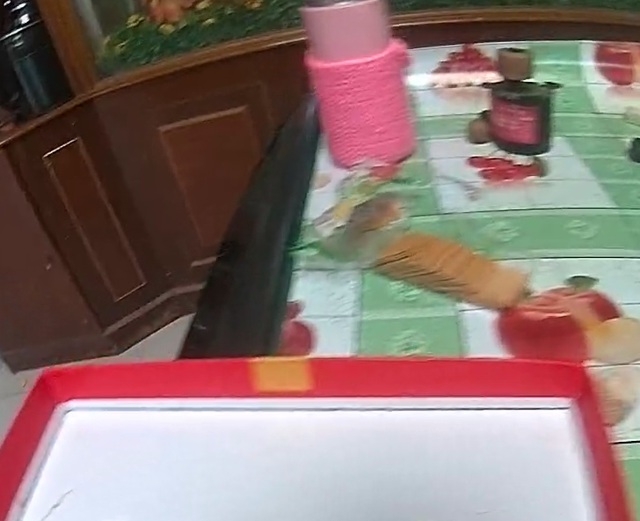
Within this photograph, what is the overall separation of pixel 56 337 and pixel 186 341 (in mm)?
1332

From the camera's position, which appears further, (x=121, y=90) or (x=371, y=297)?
(x=121, y=90)

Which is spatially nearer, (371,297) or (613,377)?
(613,377)

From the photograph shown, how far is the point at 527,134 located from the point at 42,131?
1.14 meters

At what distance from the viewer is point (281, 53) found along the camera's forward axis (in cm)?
119.2

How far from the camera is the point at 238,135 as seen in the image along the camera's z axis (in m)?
1.31

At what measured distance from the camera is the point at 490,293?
295 mm

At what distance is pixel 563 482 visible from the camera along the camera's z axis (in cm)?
19.2

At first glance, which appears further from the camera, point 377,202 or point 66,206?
point 66,206

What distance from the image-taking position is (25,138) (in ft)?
3.80

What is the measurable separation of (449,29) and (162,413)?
1.14 m

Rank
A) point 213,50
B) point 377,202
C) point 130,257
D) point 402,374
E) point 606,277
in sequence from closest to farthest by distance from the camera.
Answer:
point 402,374 → point 606,277 → point 377,202 → point 213,50 → point 130,257

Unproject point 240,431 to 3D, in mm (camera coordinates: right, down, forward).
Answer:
(-36, 76, 233)

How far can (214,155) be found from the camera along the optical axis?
134.0cm

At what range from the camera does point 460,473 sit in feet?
0.67

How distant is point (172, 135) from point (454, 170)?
1.01 m

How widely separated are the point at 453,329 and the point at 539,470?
10.2 centimetres

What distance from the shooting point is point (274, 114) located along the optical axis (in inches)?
50.43

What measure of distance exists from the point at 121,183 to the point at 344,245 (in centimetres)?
115.8

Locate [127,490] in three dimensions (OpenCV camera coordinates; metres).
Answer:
(-0.085, 0.098, 0.211)

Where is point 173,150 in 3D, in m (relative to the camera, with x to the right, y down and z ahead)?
(-0.362, -0.289, 1.331)

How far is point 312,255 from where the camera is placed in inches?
14.30

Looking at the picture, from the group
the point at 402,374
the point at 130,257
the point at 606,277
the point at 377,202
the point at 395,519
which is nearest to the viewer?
the point at 395,519
